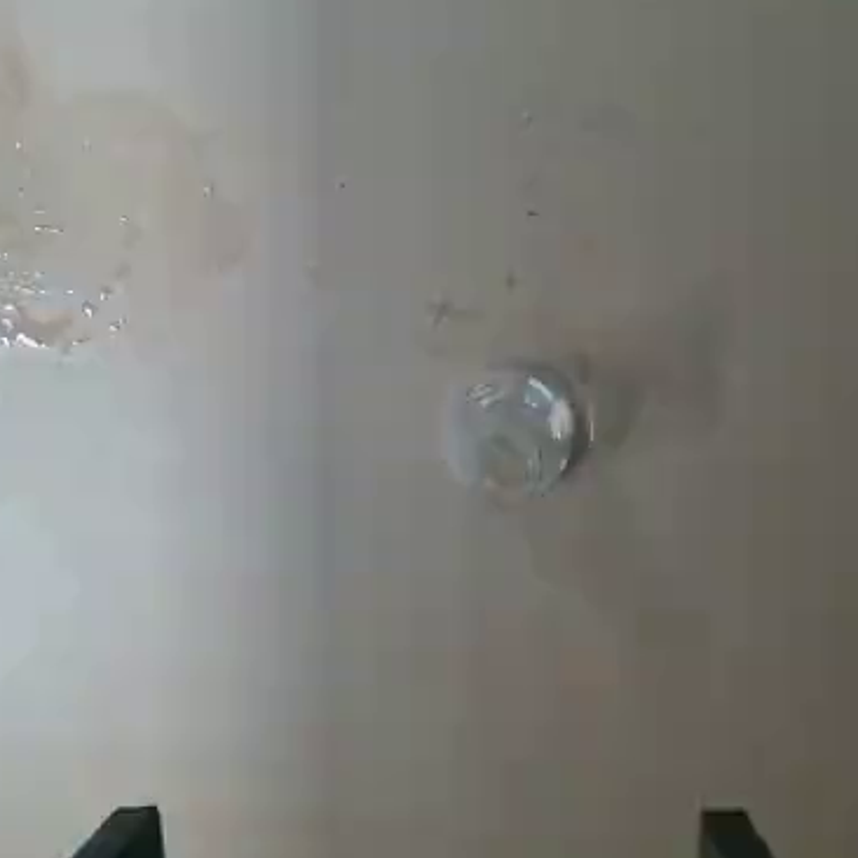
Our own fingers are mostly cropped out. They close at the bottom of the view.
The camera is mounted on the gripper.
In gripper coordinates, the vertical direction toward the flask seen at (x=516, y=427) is up.
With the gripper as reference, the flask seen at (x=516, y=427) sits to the right.
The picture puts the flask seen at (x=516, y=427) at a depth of 58.9 cm.
